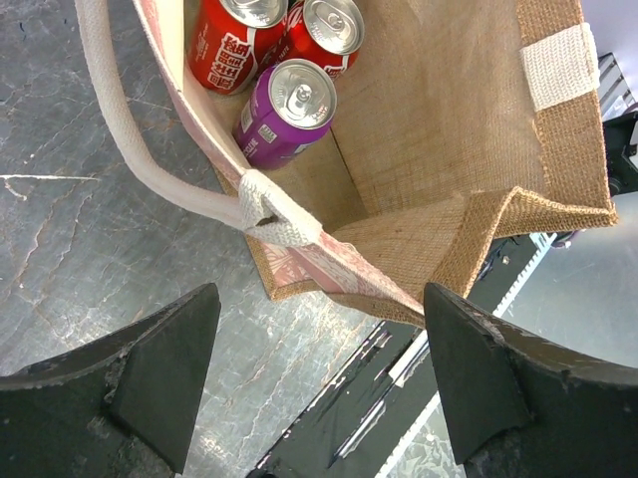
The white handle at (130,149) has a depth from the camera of 25.5 cm.
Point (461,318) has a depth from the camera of 10.8 cm.
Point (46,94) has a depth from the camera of 31.4 cm.
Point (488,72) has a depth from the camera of 25.4 cm.
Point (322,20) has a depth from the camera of 29.7 cm.
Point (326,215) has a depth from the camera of 41.0 cm.
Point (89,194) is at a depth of 32.3 cm.
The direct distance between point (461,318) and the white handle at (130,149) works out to 23.7 cm.
